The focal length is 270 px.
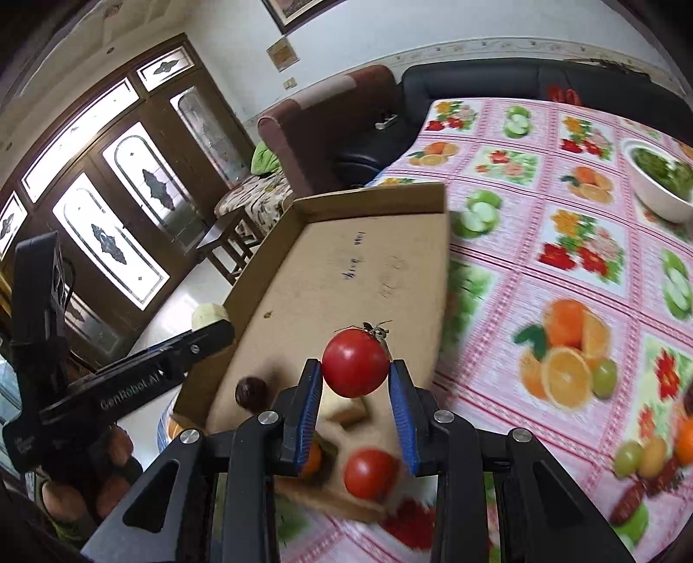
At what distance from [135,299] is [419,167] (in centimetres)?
307.3

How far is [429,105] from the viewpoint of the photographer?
1166 millimetres

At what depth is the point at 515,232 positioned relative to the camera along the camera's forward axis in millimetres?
227

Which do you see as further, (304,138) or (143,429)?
(143,429)

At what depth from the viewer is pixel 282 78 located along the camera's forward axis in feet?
5.852

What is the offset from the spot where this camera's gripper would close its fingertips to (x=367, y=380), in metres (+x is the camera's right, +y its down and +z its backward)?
(0.005, 0.000, 0.016)

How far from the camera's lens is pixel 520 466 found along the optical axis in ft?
0.160

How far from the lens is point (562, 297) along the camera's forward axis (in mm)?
169

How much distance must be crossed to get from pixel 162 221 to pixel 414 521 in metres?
3.095

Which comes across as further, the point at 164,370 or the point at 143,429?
the point at 143,429

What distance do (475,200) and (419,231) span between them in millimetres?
84

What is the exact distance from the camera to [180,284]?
8.440 ft

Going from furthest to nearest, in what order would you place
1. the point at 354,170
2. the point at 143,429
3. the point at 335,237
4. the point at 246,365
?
the point at 143,429 → the point at 354,170 → the point at 335,237 → the point at 246,365

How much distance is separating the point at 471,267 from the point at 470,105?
36.7cm

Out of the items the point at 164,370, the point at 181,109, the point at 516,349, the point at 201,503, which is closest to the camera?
the point at 201,503

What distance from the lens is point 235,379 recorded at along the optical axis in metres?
0.235

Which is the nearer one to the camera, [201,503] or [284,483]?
[201,503]

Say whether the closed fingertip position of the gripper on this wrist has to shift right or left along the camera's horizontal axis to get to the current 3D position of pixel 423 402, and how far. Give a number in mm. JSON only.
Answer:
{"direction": "right", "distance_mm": 23}

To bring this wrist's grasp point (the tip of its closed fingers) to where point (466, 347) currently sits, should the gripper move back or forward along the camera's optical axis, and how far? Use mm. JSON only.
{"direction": "forward", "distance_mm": 53}

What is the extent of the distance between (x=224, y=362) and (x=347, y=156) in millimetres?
1252

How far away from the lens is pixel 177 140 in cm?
200.0

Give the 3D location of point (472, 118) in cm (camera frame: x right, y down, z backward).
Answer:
(20.7, -31.3, -35.5)

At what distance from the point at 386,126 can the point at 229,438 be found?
62.76 inches

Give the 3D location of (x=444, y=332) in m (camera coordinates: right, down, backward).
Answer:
(0.070, 0.027, -0.197)

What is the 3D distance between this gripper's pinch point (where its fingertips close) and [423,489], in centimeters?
9.3

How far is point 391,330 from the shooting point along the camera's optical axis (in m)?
0.210

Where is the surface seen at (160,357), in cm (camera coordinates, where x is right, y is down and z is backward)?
(-8.7, 2.7, -9.5)
